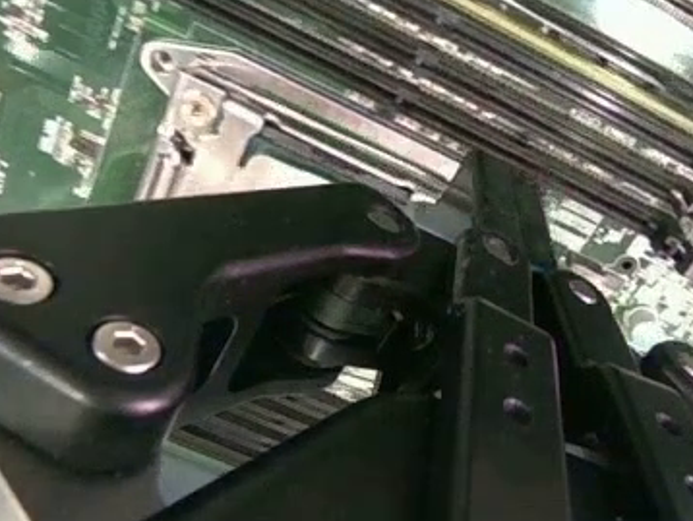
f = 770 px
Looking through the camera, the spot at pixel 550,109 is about eighteen centimetres away.
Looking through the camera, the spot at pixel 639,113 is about seventeen centimetres away.
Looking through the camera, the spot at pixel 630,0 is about sixteen centimetres away.
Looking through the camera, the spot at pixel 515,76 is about seventeen centimetres away.
